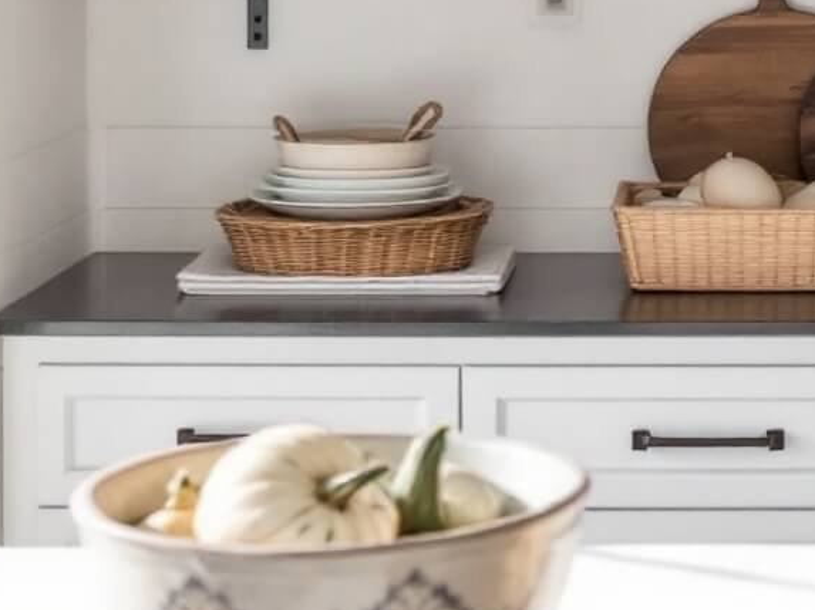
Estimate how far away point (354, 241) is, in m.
2.814
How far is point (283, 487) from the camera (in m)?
1.077
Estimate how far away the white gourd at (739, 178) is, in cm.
283.4
